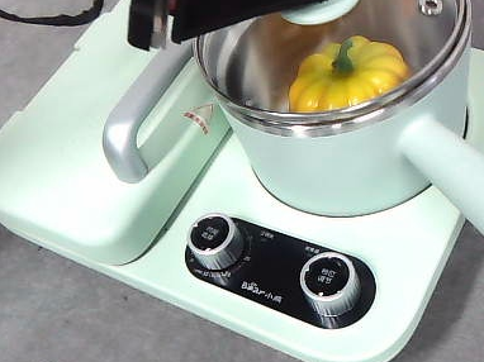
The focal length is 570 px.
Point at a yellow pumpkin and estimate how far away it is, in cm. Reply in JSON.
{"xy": [357, 70], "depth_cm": 35.9}
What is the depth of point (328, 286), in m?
0.327
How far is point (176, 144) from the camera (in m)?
0.400
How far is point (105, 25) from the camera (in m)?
0.497
